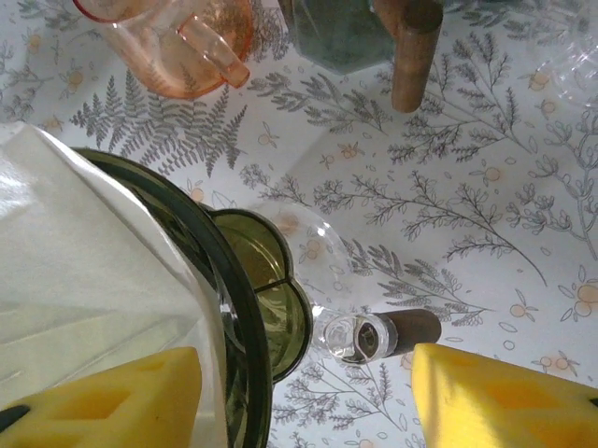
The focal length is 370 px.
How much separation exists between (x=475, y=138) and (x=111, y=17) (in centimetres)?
24.2

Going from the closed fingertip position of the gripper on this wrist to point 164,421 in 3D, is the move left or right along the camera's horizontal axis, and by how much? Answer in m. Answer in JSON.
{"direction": "left", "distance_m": 0.028}

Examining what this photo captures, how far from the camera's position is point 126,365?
7.9 centimetres

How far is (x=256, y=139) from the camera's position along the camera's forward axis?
274mm

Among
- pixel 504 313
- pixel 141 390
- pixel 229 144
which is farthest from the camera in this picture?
pixel 229 144

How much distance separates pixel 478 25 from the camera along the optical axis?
244mm

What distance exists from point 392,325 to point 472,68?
186 millimetres

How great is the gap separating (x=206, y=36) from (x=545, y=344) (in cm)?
27.9

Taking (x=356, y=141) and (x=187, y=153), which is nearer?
(x=356, y=141)

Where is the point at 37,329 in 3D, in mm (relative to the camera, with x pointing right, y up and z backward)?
(-78, -31, -107)

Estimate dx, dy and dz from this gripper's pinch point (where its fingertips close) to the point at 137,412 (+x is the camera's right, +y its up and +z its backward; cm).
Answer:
(-2.9, 0.3, 3.1)

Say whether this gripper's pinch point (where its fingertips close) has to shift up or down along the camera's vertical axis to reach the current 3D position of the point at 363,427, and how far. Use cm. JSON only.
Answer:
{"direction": "down", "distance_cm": 10.5}

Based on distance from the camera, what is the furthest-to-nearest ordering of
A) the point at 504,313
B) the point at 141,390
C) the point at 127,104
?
the point at 127,104
the point at 504,313
the point at 141,390

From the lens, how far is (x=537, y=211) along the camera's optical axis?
0.23m

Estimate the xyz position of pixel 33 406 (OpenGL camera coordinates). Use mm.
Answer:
(-47, -32, -64)

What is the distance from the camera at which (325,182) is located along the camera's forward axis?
0.858ft

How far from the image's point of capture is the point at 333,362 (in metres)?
0.26

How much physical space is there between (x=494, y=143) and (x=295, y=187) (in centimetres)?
13.7

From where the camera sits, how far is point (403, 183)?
0.25m

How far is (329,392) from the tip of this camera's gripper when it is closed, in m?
0.18

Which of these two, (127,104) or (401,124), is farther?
(127,104)

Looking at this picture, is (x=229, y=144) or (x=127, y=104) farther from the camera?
(x=127, y=104)

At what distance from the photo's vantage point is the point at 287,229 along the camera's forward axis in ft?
0.87

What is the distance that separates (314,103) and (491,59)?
0.400 feet

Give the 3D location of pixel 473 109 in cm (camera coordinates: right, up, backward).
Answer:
(11.5, 7.7, -24.3)

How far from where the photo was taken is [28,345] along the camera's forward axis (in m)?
0.11

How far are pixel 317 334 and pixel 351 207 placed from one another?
0.305ft
